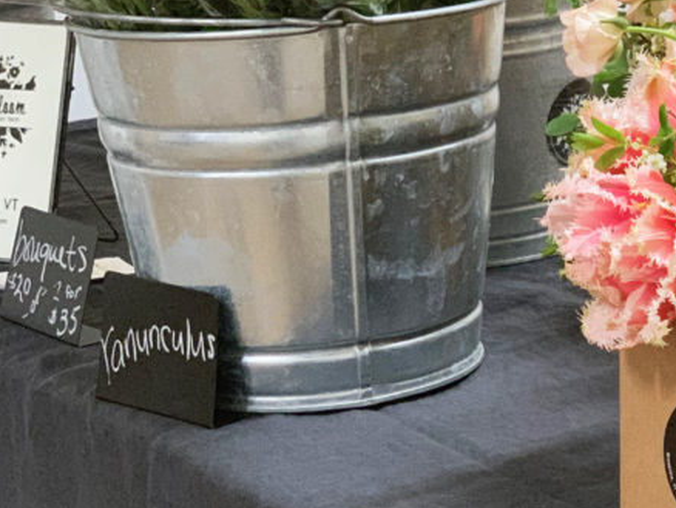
how far is the galvanized metal bucket seen at (x=312, y=192) from the metal bucket rim seen at (x=256, y=25) in real life
I need it in cm.
Answer:
about 11 centimeters
